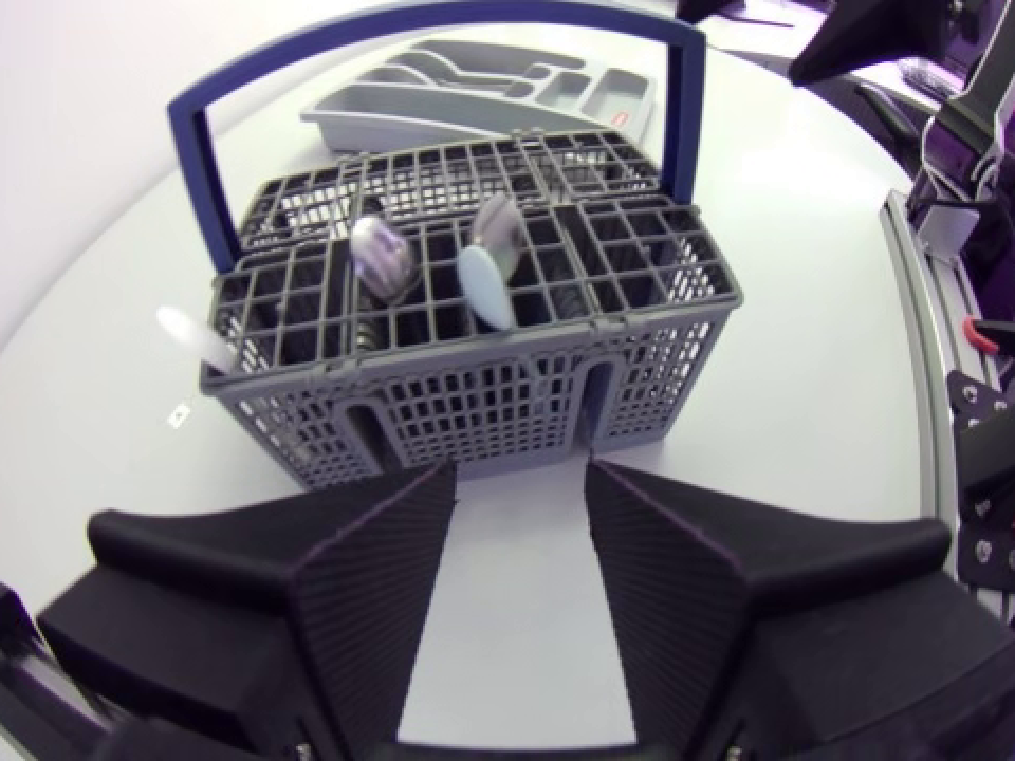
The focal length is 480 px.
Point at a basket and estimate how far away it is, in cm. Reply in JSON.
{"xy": [373, 390], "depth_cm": 17.6}
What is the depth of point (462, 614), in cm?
21.0
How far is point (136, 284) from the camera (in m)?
0.367
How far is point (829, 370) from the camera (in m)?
0.298
